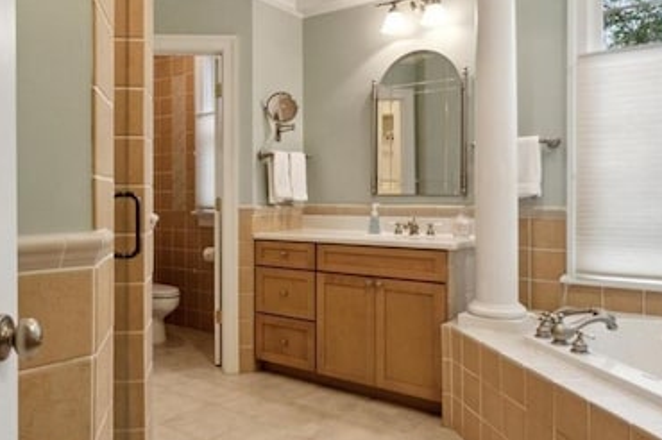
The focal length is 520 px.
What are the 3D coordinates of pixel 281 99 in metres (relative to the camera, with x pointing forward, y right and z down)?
(3.41, -0.34, -0.81)

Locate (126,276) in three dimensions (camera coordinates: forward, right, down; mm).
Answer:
(1656, -692, 190)

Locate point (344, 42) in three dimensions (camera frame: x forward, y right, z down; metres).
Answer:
(3.51, 0.07, -1.21)

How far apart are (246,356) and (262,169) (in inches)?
46.7

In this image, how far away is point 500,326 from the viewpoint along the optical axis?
8.08ft

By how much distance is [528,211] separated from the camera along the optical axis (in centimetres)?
292

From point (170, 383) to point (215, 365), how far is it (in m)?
0.40

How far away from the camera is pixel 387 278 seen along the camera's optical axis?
110 inches

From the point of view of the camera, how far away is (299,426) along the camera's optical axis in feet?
8.12

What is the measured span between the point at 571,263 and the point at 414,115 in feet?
4.05

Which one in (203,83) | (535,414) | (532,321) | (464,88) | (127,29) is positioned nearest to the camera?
(127,29)

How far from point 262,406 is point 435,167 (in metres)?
1.74

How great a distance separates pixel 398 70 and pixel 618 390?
2.24 metres

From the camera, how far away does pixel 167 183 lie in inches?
170

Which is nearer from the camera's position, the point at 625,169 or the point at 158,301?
the point at 625,169

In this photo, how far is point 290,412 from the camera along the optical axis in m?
2.64

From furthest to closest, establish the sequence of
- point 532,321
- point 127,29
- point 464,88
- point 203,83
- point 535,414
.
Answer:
point 203,83, point 464,88, point 532,321, point 535,414, point 127,29

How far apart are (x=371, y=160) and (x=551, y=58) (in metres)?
1.15

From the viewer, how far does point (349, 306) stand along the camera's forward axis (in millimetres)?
2901

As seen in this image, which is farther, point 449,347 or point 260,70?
point 260,70

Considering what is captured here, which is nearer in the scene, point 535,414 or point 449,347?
point 535,414

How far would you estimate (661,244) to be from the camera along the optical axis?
2670 mm

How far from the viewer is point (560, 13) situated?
2.83 metres
